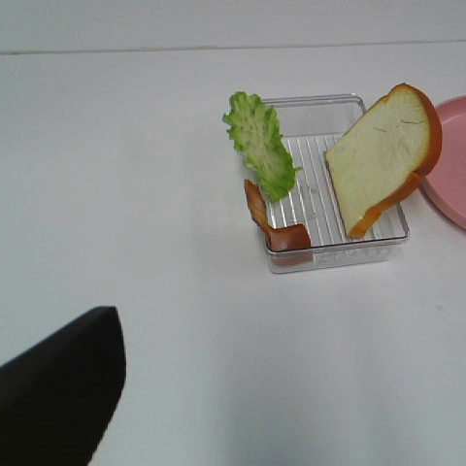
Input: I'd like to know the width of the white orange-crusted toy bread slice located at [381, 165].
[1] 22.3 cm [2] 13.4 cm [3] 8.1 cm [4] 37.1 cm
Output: 2
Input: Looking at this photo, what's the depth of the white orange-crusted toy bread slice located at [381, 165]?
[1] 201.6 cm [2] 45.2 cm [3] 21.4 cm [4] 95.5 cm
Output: 2
